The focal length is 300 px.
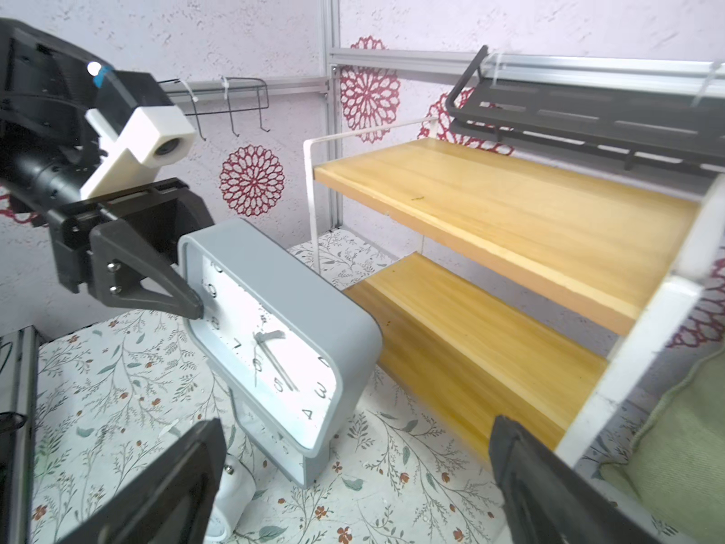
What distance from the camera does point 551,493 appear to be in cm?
7.4

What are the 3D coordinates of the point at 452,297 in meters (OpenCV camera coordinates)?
(0.126, 0.033, 0.432)

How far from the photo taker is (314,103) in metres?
0.79

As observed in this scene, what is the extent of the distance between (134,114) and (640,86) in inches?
20.21

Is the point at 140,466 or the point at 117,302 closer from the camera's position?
the point at 117,302

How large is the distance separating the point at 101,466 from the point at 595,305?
0.58 meters

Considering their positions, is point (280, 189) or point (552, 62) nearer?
point (552, 62)

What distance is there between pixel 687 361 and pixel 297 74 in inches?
35.50

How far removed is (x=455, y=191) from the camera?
0.27m

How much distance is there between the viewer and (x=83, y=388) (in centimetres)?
49.2

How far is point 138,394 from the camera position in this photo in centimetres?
48.7

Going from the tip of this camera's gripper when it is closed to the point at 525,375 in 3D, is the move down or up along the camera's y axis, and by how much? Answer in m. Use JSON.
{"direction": "down", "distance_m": 0.055}

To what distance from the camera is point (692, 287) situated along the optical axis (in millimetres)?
126

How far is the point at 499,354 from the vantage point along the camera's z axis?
0.35 meters

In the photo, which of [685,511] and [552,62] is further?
[552,62]

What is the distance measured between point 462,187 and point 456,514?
0.36 m

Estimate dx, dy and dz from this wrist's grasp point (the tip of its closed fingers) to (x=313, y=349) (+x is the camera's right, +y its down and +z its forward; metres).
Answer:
(-0.024, -0.012, 0.059)

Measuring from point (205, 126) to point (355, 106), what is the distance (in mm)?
362

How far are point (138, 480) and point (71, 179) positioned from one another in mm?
231

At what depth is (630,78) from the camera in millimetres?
367

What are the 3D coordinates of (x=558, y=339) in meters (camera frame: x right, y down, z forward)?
(0.238, 0.077, 0.375)

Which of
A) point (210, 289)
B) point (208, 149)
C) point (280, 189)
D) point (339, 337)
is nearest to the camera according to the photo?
point (339, 337)

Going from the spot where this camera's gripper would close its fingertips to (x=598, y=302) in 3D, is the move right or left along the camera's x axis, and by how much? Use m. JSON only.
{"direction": "right", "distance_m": 0.119}

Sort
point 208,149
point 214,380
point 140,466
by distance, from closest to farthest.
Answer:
point 140,466 → point 214,380 → point 208,149

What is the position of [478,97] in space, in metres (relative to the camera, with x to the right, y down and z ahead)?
(0.184, -0.261, 0.485)

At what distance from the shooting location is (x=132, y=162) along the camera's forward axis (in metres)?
0.19

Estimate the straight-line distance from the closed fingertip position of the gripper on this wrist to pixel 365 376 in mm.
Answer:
85
